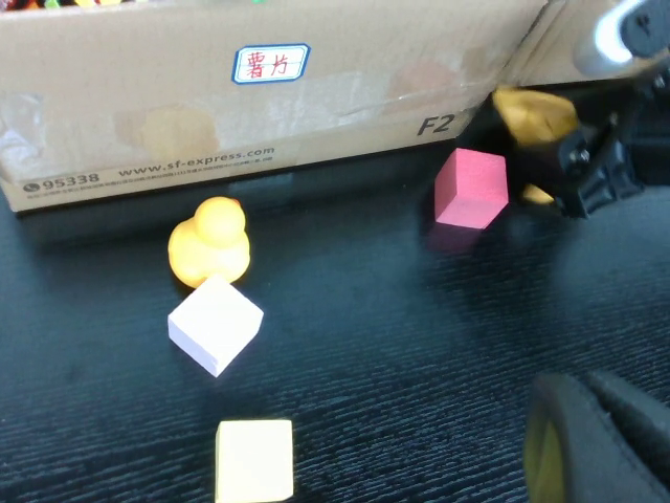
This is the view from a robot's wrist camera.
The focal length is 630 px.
Operator: Can I get the width of the pink cube seen at x=471, y=182?
A) 121 mm
B) 51 mm
C) 78 mm
D) 188 mm
Robot: B)
Operator: What distance separates the yellow duck seen at x=207, y=245 from the camera?
A) 366 mm
B) 126 mm
C) 624 mm
D) 215 mm
Robot: A)
Operator: Estimate the distance from the camera to the yellow block seen at x=254, y=450.
A) 171 mm
B) 314 mm
Robot: B)
Operator: What's the depth of the pink cube seen at x=471, y=182 in this frame?
A) 857 mm
B) 424 mm
Robot: B)
